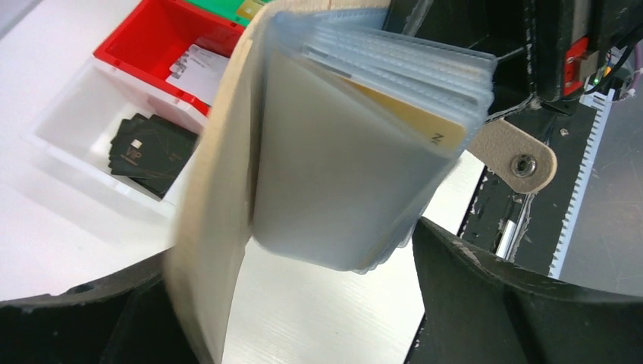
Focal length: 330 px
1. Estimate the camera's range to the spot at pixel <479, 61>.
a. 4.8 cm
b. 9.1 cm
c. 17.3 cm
b.
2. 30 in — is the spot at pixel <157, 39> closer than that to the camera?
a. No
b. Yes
b.
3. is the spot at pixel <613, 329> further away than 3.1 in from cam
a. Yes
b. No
b.
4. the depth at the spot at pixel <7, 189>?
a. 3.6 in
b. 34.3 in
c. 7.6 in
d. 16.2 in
d.
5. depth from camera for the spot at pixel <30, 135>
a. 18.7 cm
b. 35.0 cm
b.
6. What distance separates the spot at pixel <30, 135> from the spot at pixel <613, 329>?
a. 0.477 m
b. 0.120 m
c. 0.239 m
a.
